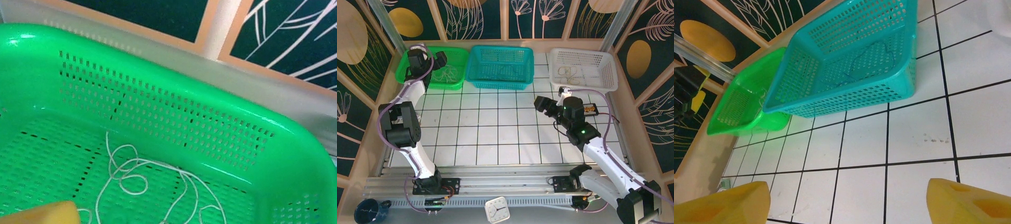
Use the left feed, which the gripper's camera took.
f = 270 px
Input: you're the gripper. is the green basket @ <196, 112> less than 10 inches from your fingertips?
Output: Yes.
